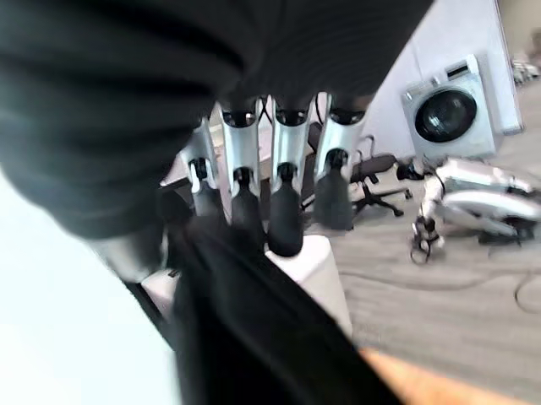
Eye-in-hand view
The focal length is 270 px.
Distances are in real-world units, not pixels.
[request] Say how far the spot at (x=22, y=312) is from the spot at (x=328, y=154). Round it.
[reply] 12 in
[request] Say how far the spot at (x=305, y=298) is from the spot at (x=29, y=256). Round it.
[reply] 11 in
[request] Say how far the spot at (x=440, y=321) is from the spot at (x=301, y=38). Round it.
[reply] 44 in
[request] Could you estimate how far the spot at (x=328, y=154) is from the camera? Round it.
[reply] 5 in
[request] In this image, which is closer: the spot at (x=301, y=38) or the spot at (x=22, y=312)?
[reply] the spot at (x=301, y=38)
[request] Nearer to camera: the spot at (x=305, y=298), or the spot at (x=29, y=256)?
[reply] the spot at (x=305, y=298)
[request] Distance of the spot at (x=440, y=321) from the lens? Round it.
[reply] 36 in
